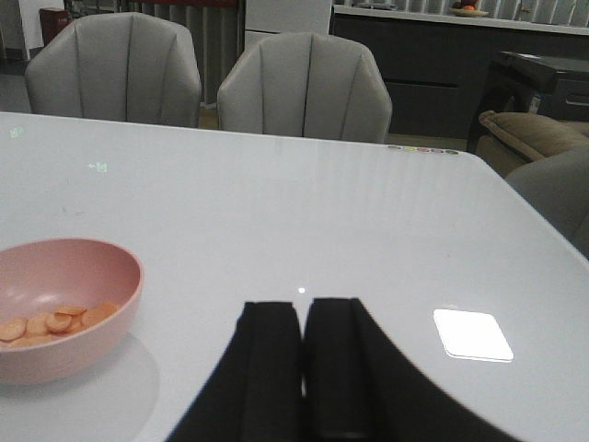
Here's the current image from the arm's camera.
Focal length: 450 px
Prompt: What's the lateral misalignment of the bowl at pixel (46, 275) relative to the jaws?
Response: From here, 8.1 inches to the left.

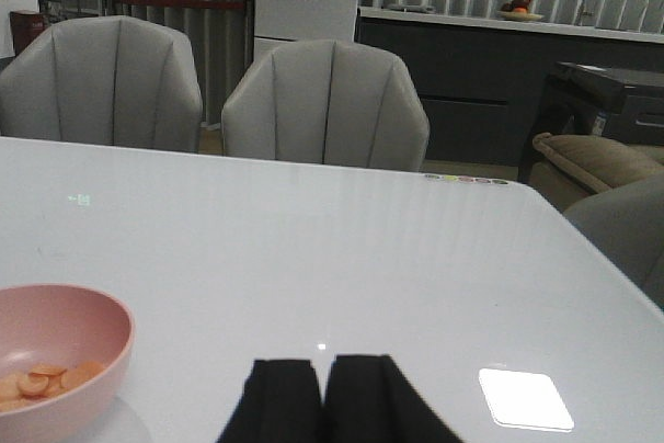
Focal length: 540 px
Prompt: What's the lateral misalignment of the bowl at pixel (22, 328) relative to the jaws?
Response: From here, 8.0 inches to the left.

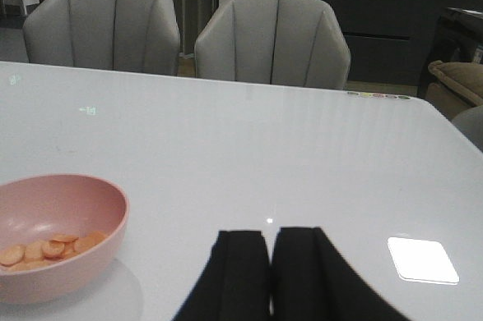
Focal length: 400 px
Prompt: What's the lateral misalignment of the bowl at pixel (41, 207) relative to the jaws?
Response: From here, 8.1 inches to the left.

